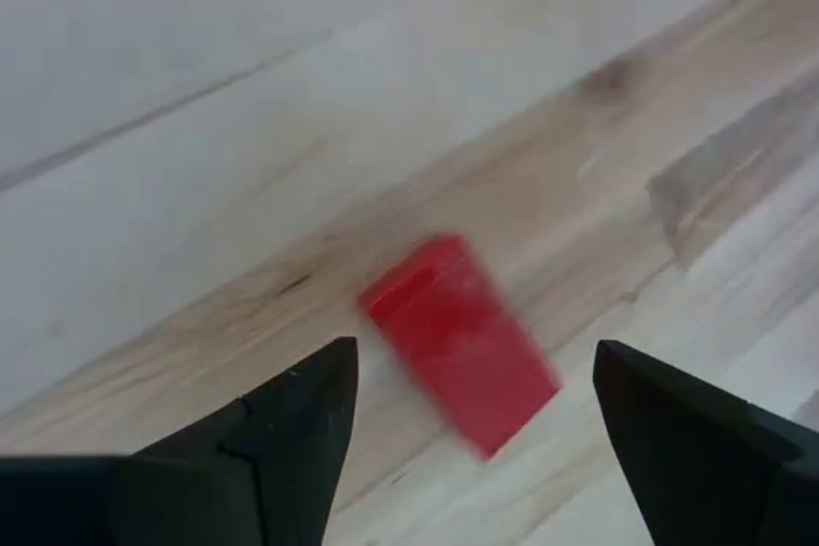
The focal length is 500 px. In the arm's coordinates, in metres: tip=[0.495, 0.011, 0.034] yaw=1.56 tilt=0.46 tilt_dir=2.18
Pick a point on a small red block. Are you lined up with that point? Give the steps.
Small red block: at (458, 342)
Spot straight below the gripper: (421, 327)
Gap right in the picture: about 0.011 m
Gap up in the picture: about -0.005 m
Picture right, in the arm's axes = (cos(yaw), sin(yaw)) = (cos(1.56), sin(1.56)) = (0.011, 1.000)
Picture up, in the arm's axes = (-sin(yaw), cos(yaw)) = (-1.000, 0.011)
Move = gap right * picture right + gap up * picture up = 0.011 * (0.011, 1.000) + (-0.005) * (-1.000, 0.011) = (0.005, 0.011) m
Goal = tip + move = (0.495, 0.011) + (0.005, 0.011) = (0.500, 0.022) m
Length of the move = sqrt(0.005^2 + 0.011^2) = 0.012 m
Lined up (within 0.02 m)? 0.012 < 0.02, so yes
